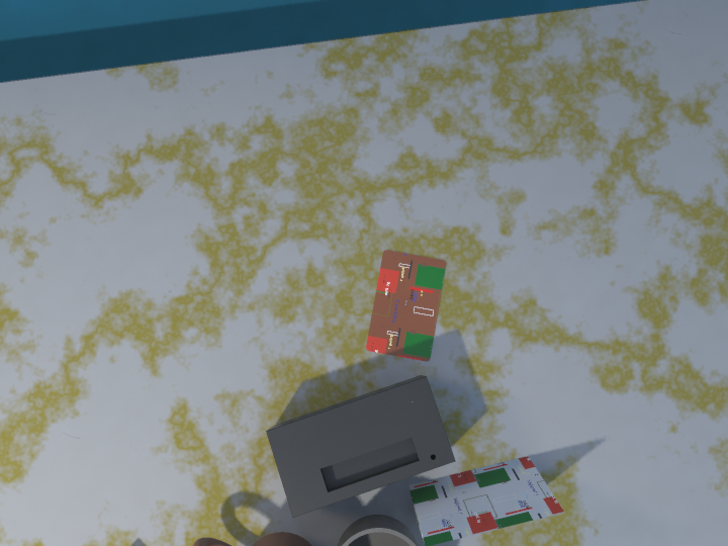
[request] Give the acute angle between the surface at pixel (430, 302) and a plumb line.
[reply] 90 deg
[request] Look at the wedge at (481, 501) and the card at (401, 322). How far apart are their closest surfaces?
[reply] 9.3cm
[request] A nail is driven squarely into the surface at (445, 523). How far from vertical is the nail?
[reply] 69 deg
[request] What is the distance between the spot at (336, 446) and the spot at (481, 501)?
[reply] 11.7cm
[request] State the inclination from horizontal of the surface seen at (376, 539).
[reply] 0 deg
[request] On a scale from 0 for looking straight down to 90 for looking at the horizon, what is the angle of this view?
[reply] 8 deg
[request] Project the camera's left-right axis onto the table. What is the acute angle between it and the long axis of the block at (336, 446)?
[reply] 19 deg
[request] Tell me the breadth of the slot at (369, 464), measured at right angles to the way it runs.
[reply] 1.8cm
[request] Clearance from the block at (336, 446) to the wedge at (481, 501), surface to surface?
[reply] 1.5cm
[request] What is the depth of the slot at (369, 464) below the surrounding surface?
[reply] 1.2cm
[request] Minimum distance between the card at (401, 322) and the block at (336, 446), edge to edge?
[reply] 1.2cm
